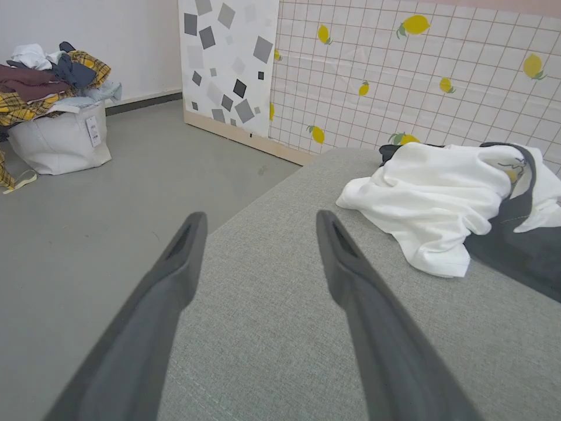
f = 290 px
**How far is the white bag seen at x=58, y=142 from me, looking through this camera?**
about 95.1cm

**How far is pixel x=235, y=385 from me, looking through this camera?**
about 19.7cm

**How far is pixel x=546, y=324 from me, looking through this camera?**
about 25.7cm

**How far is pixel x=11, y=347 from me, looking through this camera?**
about 52.2cm

